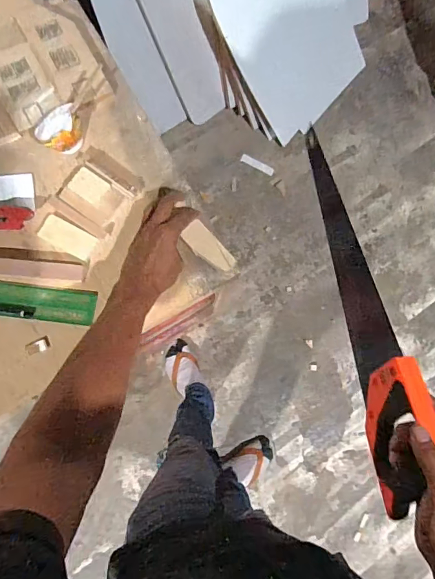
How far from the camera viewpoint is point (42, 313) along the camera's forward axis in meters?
0.60

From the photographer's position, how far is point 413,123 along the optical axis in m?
1.45

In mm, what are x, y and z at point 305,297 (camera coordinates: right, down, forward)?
(294, 27, 1386)

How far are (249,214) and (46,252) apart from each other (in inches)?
36.42

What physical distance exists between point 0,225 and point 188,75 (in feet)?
3.16

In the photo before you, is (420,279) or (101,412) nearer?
(101,412)

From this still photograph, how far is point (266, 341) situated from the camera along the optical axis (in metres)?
1.38

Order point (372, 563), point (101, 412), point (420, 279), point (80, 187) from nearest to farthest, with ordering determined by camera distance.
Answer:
1. point (101, 412)
2. point (80, 187)
3. point (372, 563)
4. point (420, 279)

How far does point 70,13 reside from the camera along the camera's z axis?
661 millimetres

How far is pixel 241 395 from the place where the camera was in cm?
136.0

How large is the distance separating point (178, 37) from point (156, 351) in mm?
955

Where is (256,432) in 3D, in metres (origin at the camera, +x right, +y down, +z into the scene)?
(0.124, 0.449, 1.338)

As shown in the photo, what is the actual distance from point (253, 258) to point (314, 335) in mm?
326

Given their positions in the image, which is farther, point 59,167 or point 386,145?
point 386,145

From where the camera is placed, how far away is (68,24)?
0.64m

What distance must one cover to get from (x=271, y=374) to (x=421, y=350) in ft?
1.69

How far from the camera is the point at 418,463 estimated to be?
383 mm

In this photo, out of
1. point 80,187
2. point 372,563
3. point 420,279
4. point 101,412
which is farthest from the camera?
point 420,279

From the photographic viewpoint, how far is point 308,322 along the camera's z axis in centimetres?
138.2

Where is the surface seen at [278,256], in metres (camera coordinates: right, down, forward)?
(0.207, -0.111, 1.412)

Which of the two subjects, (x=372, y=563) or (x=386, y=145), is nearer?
(x=372, y=563)

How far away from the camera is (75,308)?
23.69 inches

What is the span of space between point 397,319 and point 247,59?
978mm
